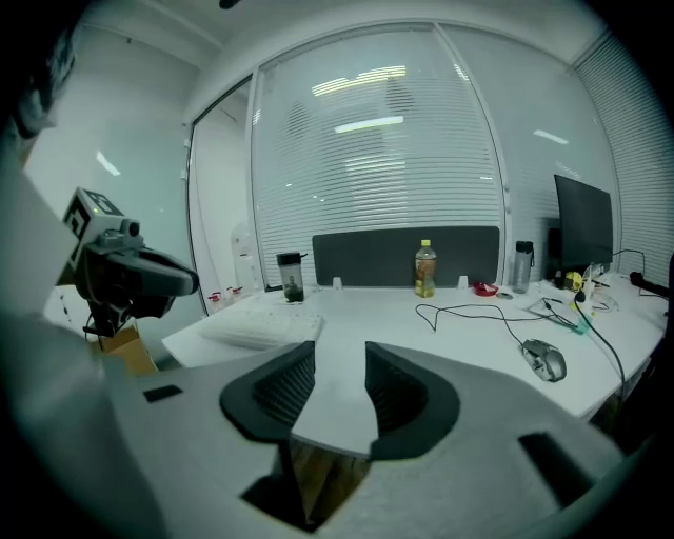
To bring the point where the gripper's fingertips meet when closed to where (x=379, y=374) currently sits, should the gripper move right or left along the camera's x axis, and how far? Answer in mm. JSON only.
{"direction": "right", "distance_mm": 33}

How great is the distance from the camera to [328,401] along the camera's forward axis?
19.9cm

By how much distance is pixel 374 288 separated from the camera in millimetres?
679

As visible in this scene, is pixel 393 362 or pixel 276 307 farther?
pixel 276 307

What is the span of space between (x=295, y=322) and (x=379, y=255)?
0.423 meters

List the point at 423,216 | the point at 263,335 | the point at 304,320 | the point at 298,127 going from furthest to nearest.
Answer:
the point at 298,127
the point at 423,216
the point at 304,320
the point at 263,335

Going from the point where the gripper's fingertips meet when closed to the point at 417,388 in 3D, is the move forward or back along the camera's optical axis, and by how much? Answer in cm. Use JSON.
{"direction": "back", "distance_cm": 4.9}

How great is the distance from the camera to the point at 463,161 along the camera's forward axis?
0.492 metres

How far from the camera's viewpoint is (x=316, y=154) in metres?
0.677

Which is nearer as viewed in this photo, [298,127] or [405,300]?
[405,300]

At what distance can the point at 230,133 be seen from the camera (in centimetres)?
160.5

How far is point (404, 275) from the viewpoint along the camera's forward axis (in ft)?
2.061

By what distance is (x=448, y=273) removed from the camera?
57.1 cm

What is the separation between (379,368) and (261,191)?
38.65 inches

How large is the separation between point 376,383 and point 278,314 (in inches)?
16.15

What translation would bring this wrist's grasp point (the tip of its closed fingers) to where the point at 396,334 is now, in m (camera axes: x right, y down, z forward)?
(0.149, 0.117, 0.251)

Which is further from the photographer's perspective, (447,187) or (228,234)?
(228,234)

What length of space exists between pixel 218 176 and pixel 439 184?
236.5cm

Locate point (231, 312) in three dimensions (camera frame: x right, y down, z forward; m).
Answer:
(-0.407, 0.179, 0.521)

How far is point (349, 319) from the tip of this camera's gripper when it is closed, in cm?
36.5

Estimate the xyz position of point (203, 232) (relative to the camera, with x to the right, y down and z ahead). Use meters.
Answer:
(-1.562, -0.384, 1.490)

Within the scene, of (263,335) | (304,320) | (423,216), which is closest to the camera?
(263,335)

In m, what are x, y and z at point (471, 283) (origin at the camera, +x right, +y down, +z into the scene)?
(0.555, 0.078, 0.546)

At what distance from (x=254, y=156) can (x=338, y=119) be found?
0.535 metres

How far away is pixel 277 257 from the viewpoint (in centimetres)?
57.6

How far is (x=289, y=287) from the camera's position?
23.46 inches

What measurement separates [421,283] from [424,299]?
0.059m
